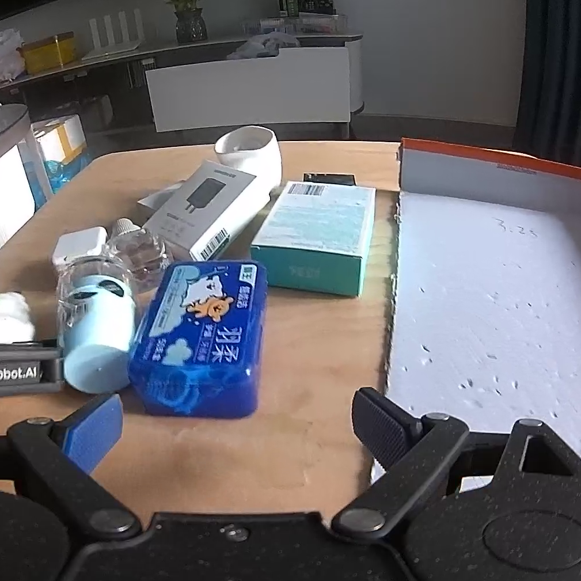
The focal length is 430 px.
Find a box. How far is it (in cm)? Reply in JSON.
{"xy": [315, 240], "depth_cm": 25.1}
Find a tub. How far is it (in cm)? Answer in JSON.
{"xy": [99, 339], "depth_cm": 18.7}
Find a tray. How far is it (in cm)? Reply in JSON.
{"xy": [522, 327], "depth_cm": 21.1}
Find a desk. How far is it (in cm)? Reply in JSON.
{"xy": [309, 443], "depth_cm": 17.7}
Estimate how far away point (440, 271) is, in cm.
26.0
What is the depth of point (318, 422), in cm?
18.5
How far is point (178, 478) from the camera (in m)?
0.170
